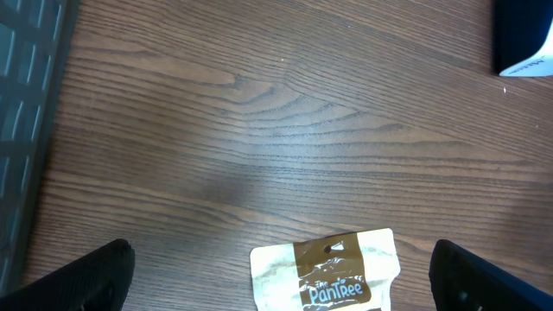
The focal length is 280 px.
### From where this photo was taken, how far away is point (365, 141)? [centimeters]
29.9 cm

### How long would a straight line from point (346, 21) to point (365, 141) be? [centimeters]
12.7 cm

### Estimate how far point (467, 87) lies from point (145, 22) in the physical scene. [centimeters]
35.0 cm

### I need to know which is nearer the camera, point (467, 87) or point (275, 250).
point (275, 250)

### the camera and point (145, 22) less than 40 cm apart? (Y/N)
Y

### how far apart point (252, 45) and point (275, 250)
[centimeters]
20.3 cm

